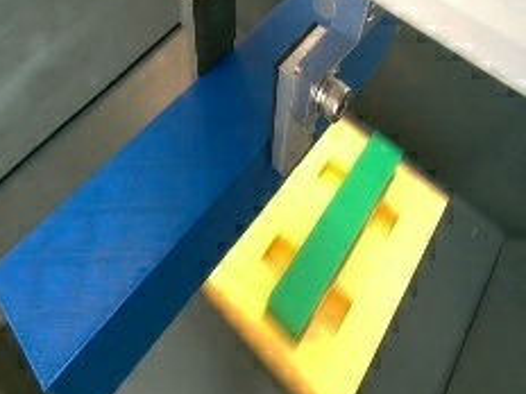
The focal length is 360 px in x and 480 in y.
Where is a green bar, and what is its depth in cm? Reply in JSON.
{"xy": [329, 238], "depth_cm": 35.3}
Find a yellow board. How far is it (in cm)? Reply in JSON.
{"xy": [411, 252], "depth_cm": 37.4}
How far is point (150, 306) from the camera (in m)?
0.113
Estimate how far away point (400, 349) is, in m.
0.386
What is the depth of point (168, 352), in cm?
38.9
